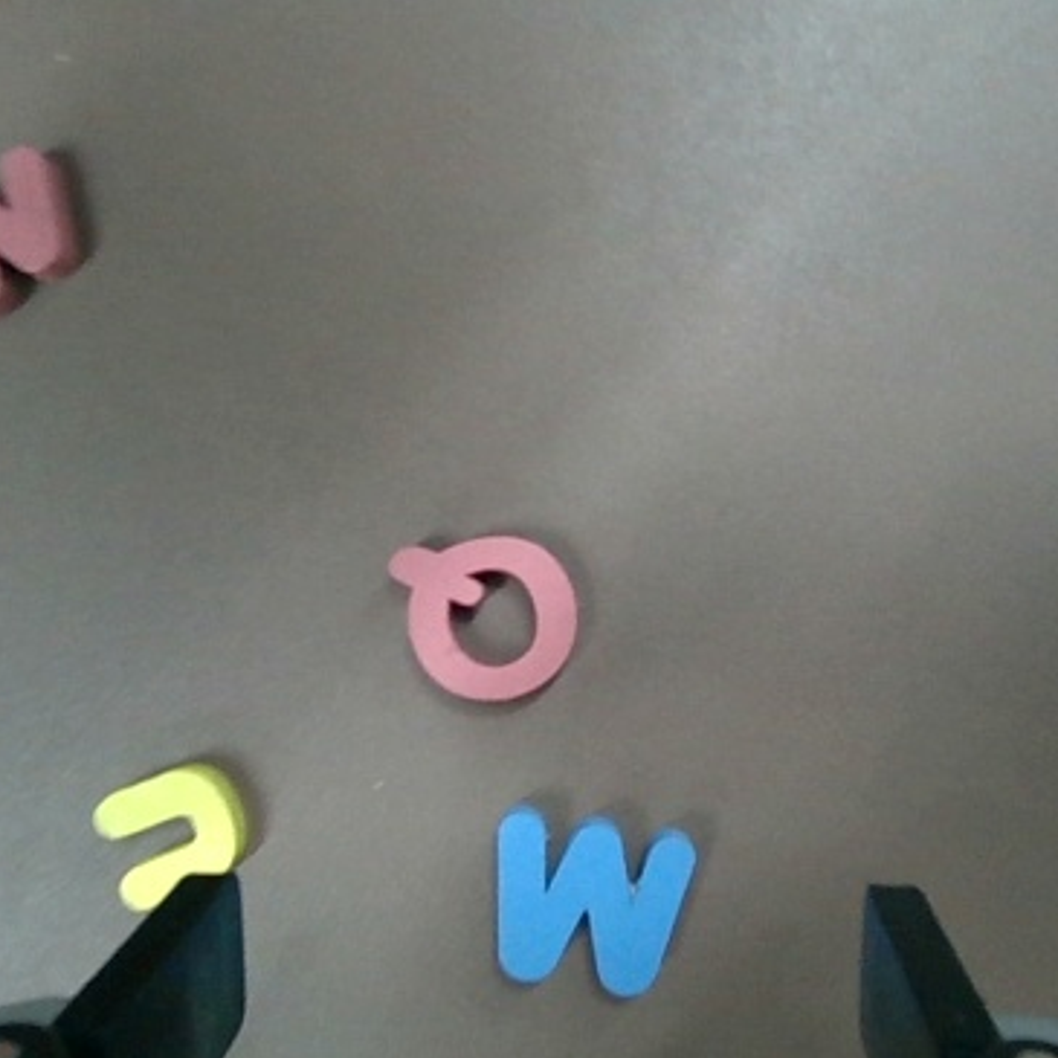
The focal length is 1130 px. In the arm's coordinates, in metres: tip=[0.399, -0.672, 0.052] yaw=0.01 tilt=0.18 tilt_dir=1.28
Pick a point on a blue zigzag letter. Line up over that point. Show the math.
Blue zigzag letter: at (540, 914)
Spot straight below the gripper: (556, 867)
Offset right in the picture ≈ -0.003 m
Offset up in the picture ≈ -0.009 m
Picture right, in the arm's axes = (cos(yaw), sin(yaw)) = (cos(0.01), sin(0.01)) = (1.000, 0.010)
Picture up, in the arm's axes = (-sin(yaw), cos(yaw)) = (-0.010, 1.000)
Move = offset right · picture right + offset up · picture up = -0.003 · (1.000, 0.010) + (-0.009) · (-0.010, 1.000) = (-0.003, -0.009) m
Goal = tip + move = (0.399, -0.672) + (-0.003, -0.009) = (0.396, -0.681) m
Distance to move = √((-0.003)² + (-0.009)²) = 0.009 m
Lined up before the move (within 0.02 m)? 0.009 < 0.02, so yes
